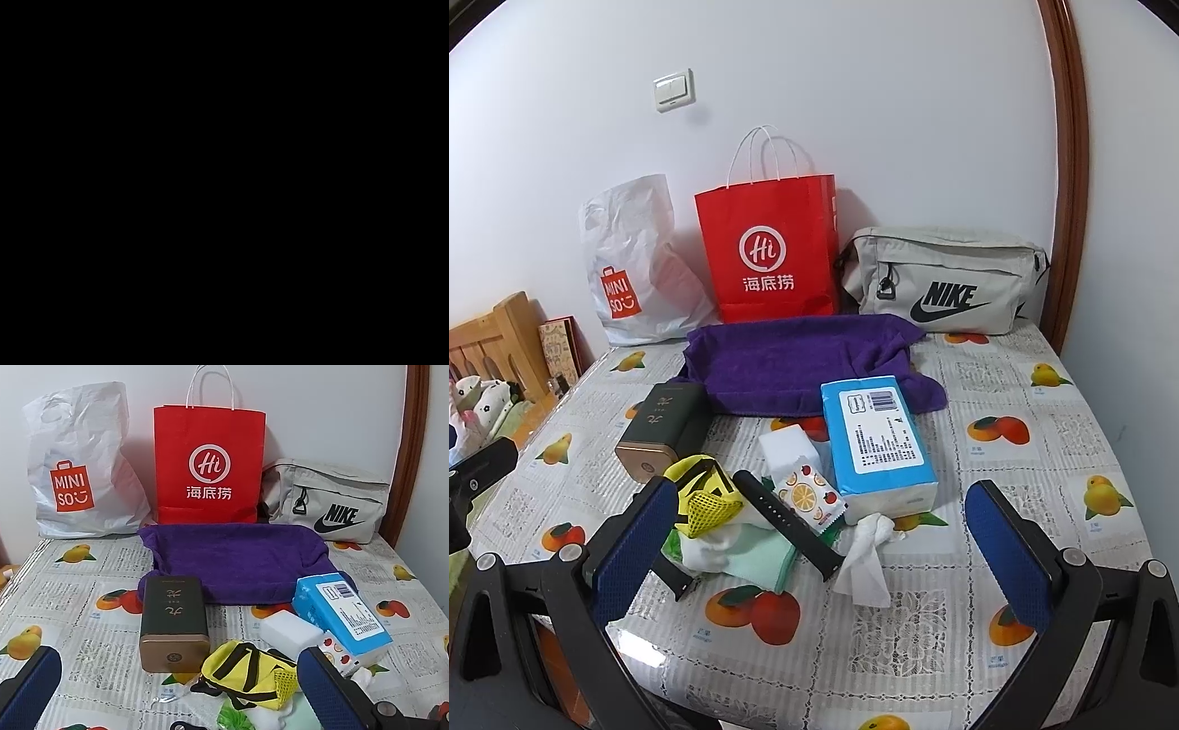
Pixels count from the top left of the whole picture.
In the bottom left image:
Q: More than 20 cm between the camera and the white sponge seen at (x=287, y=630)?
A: yep
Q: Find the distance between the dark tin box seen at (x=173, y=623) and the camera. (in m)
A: approximately 0.314 m
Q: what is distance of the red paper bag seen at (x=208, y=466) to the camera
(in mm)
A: approximately 574 mm
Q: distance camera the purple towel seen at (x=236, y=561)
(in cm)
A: approximately 54.6 cm
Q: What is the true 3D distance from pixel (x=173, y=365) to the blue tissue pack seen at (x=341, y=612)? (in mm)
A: approximately 615 mm
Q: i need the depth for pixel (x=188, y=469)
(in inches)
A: approximately 22.6 in
